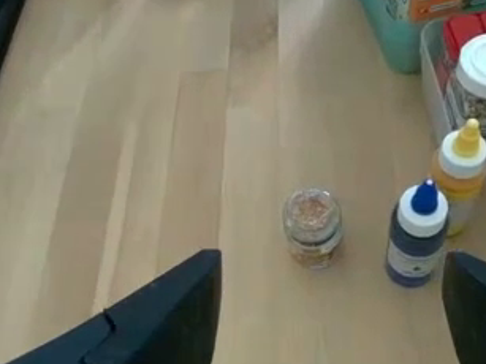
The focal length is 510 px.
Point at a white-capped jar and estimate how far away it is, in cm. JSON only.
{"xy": [485, 94], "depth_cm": 31.6}
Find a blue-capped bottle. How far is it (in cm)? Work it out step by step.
Location: (417, 233)
Edges: (391, 229), (446, 235)
Apparent size = sqrt((446 - 391)**2 + (235 - 229)**2) = 55 px
Physical size ~ 3.2 cm
Distance = focal length * physical size / apparent size = 510 * 3.2 / 55 = 29.7 cm
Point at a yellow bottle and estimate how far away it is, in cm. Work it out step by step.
Location: (459, 170)
Edges: (431, 177), (485, 177)
Apparent size = 485 - 431 = 54 px
Physical size ~ 3.2 cm
Distance = focal length * physical size / apparent size = 510 * 3.2 / 54 = 30.2 cm
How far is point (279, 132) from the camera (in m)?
0.444
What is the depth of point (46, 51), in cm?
52.8
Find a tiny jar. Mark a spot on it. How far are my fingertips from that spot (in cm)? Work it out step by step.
Where the fingertips would meet: pixel (330, 273), depth ~ 11.0 cm
Tiny jar: pixel (312, 212), depth ~ 33.9 cm
Ahead = object depth - fingertip depth = 33.9 - 11.0 = 22.9 cm
Right of the fingertips ~ 0.9 cm
Down from the fingertips ~ 0.0 cm
Total distance = sqrt(ahead**2 + right**2 + down**2) = sqrt(22.9**2 + 0.9**2 + 0.0**2) = 22.9 cm
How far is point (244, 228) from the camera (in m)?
0.400
